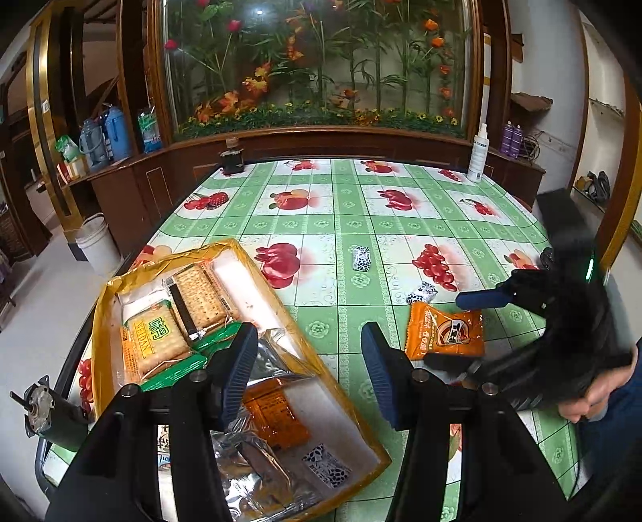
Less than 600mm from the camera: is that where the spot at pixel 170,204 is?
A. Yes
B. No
B. No
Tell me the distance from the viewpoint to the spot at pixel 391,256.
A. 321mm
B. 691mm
A. 321mm
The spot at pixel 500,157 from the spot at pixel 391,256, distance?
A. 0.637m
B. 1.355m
B. 1.355m
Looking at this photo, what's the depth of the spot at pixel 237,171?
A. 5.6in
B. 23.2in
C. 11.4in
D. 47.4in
B. 23.2in
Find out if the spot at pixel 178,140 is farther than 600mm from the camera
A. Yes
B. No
A. Yes
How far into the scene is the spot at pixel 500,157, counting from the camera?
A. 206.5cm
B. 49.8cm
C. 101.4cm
C. 101.4cm
